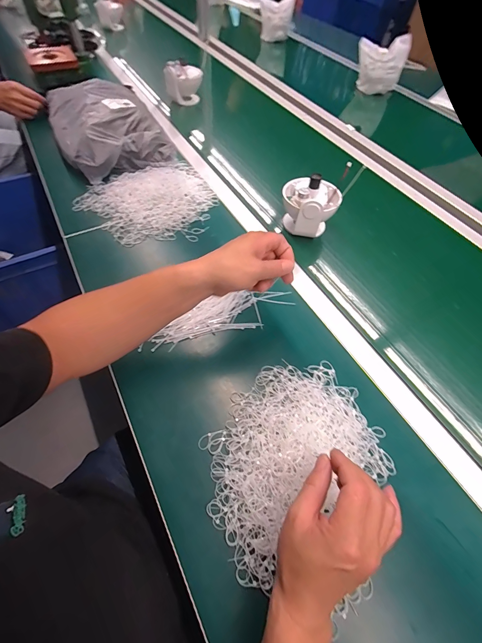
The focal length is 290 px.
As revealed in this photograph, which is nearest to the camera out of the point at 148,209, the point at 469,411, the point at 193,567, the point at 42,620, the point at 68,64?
the point at 42,620

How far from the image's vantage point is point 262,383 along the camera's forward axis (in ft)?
1.442

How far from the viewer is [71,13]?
0.956 meters

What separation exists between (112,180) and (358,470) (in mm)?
768

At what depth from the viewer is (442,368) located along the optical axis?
1.570ft

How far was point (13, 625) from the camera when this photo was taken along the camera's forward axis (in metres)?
0.194

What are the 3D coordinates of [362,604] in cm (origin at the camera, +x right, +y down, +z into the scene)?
(12.9, 30.0, 30.9)

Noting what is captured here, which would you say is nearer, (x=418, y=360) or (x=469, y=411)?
(x=469, y=411)

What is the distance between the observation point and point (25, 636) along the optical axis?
19.6 centimetres

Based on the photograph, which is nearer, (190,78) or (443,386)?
(443,386)

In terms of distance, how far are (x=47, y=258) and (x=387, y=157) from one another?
3.320 ft

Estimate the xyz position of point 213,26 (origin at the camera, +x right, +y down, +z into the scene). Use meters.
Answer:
(-0.160, -1.694, 1.677)

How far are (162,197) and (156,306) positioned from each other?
404 millimetres

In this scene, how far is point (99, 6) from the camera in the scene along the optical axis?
1297mm

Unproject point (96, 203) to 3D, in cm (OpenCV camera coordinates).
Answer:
(-32.3, -26.4, 65.3)

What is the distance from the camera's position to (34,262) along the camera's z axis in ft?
2.636

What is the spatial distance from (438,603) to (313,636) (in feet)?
0.558

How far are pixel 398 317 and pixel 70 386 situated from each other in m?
1.023

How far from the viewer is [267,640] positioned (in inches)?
9.66

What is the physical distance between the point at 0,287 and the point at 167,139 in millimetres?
600

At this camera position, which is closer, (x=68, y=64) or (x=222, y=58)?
(x=68, y=64)

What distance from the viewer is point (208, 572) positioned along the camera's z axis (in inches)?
12.65

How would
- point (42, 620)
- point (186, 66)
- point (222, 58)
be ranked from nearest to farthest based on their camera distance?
point (42, 620) < point (186, 66) < point (222, 58)
